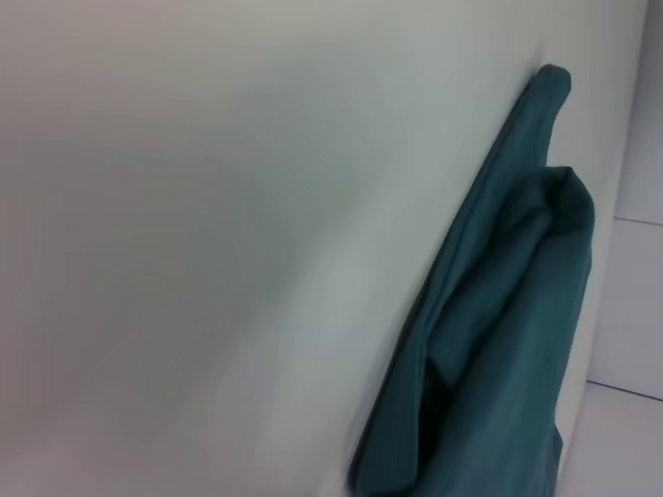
<question>Please determine how far apart the spot at pixel (226, 174) and the spot at pixel (615, 380) are.
[a] 1252 millimeters [b] 802 millimeters</question>
<answer>[a] 1252 millimeters</answer>
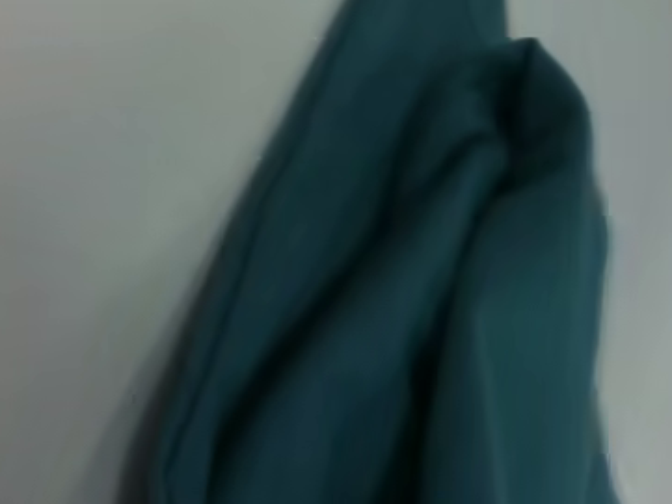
<question>Please determine how far apart the spot at pixel (376, 127) and the spot at pixel (524, 404) are.
[a] 66 millimeters [b] 11 millimeters [c] 36 millimeters [d] 20 millimeters</question>
<answer>[a] 66 millimeters</answer>
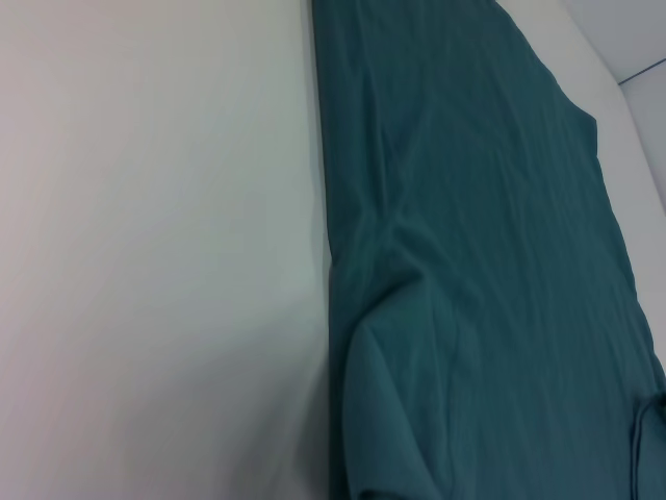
<question>Please determine how far apart the spot at pixel (299, 50) and the spot at pixel (482, 393) are.
[a] 206 millimeters [b] 317 millimeters</question>
<answer>[a] 206 millimeters</answer>
